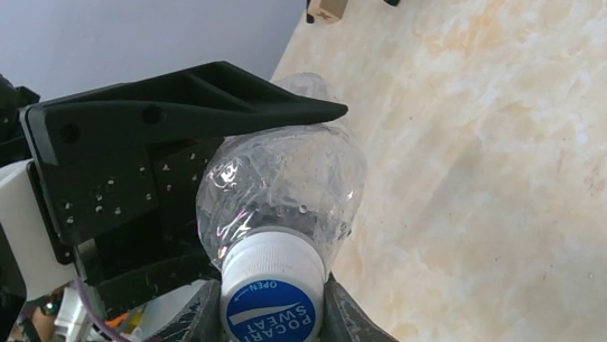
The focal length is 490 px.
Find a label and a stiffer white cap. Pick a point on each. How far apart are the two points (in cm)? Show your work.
Label: pixel (270, 311), depth: about 13.1 cm
Stiffer white cap: pixel (273, 267), depth: about 13.1 cm
Offset in the image plane: about 1.2 cm
Depth offset = 13.1 - 13.1 = 0.0 cm
Distance = sqrt(offset in the image plane^2 + depth offset^2) = sqrt(1.2^2 + 0.0^2) = 1.2 cm
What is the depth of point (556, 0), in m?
0.280
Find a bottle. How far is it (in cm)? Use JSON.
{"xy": [283, 177], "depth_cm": 17.1}
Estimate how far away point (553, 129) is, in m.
0.257
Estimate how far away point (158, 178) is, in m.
0.233
